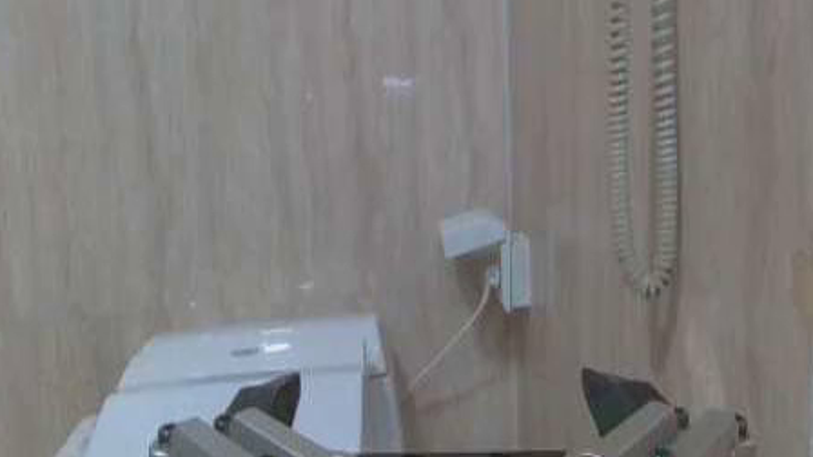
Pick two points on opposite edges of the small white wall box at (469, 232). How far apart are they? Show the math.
True size ≈ 11.1 cm
Opposite edges: (441, 239), (505, 225)
Size in pixels = sqrt((505 - 441)^2 + (239 - 225)^2) = 66 px
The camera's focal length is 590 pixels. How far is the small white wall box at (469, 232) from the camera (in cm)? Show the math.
Distance from the camera = focal length * true size / size in pixels = 590 * 11.1 / 66 = 99.2 cm
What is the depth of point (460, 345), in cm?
115.9
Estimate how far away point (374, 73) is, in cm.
111.6
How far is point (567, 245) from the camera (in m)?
0.80
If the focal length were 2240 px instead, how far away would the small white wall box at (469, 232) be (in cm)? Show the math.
Distance from the camera = focal length * true size / size in pixels = 2240 * 11.1 / 66 = 376.7 cm
